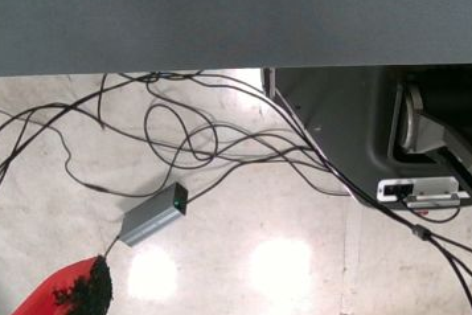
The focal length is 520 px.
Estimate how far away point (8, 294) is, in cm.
177.1
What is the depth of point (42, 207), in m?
1.501
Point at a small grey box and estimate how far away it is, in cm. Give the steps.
Location: (154, 221)
Endpoints: (118, 236), (186, 193)
Span in the image = √((186 − 118)² + (236 − 193)²) = 80 px
Actual span ≈ 22.5 cm
Distance from the camera = focal length × actual span ÷ span in the image = 520 × 22.5 ÷ 80 = 146.2 cm
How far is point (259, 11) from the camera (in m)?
0.208
